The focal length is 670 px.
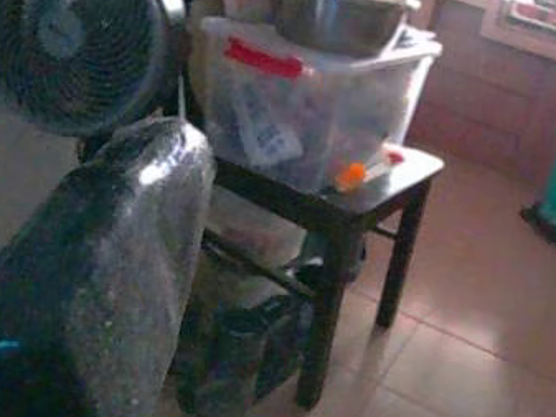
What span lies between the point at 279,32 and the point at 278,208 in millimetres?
294

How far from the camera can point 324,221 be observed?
3.646 feet

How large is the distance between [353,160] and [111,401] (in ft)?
3.72

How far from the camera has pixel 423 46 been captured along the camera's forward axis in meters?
1.22

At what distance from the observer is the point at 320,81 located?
101.8cm

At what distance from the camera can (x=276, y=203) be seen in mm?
1143

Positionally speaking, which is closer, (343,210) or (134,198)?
(134,198)

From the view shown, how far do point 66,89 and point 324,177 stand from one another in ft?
1.43

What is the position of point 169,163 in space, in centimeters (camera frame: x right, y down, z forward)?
(-1.3, -0.6, 8.6)

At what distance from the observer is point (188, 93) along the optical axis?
1.12m

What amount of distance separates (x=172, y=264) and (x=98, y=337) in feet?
0.06

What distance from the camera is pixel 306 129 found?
107.4 centimetres

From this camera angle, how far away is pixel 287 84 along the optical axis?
104.8 cm

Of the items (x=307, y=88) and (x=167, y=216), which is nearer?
(x=167, y=216)

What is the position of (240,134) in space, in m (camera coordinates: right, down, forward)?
(-0.061, -0.124, 1.128)

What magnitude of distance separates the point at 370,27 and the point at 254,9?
23.0 centimetres

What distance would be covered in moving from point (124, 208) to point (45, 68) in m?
0.83

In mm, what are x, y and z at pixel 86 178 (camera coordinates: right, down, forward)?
(-21, -3, 78)

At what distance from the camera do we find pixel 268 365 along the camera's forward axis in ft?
4.07

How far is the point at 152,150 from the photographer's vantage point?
3.35 inches
